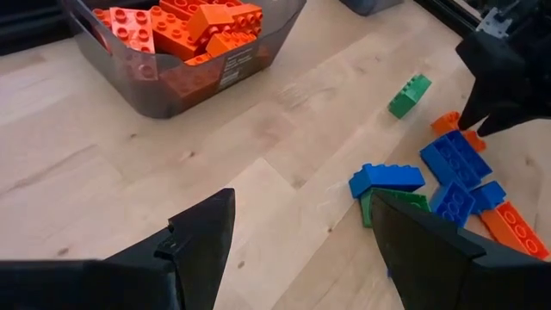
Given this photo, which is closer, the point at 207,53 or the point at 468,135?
the point at 207,53

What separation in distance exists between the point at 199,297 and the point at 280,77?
0.294m

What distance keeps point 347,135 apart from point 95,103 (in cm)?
25.3

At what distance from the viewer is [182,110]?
10.45 inches

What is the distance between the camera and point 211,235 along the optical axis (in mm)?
79

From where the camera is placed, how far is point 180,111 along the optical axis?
263mm

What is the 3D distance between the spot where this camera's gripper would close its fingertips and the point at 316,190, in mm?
163

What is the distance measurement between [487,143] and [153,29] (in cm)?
45.5

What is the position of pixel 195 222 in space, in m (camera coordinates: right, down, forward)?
(-0.023, 0.018, 0.077)

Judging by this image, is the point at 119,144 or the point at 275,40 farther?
the point at 275,40

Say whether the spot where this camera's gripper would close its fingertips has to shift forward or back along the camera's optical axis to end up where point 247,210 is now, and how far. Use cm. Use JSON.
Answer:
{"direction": "forward", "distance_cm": 13.0}

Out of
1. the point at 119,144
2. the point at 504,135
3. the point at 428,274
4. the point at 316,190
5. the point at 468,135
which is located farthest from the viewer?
the point at 504,135

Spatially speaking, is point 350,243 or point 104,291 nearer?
point 104,291

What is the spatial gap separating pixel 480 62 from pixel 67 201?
37.9 cm

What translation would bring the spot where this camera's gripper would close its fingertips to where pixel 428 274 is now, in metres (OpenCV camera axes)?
(0.029, 0.011, -0.038)

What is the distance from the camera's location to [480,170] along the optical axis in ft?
1.064

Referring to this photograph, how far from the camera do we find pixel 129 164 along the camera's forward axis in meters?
0.228

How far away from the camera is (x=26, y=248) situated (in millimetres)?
180

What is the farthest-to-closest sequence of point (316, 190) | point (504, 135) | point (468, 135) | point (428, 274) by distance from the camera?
point (504, 135), point (468, 135), point (316, 190), point (428, 274)

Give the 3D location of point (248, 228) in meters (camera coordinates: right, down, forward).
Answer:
(-0.024, 0.058, 0.231)

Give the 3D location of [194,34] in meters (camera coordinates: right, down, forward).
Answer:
(-0.082, -0.122, 0.272)

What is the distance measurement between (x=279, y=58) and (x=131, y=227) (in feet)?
0.834

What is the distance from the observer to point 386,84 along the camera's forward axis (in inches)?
15.48

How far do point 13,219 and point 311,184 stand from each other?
0.227 m

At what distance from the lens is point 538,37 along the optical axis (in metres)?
0.271

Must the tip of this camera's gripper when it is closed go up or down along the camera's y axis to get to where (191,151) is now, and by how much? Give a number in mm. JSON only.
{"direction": "up", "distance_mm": 26}

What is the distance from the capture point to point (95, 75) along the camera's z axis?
25.8 centimetres
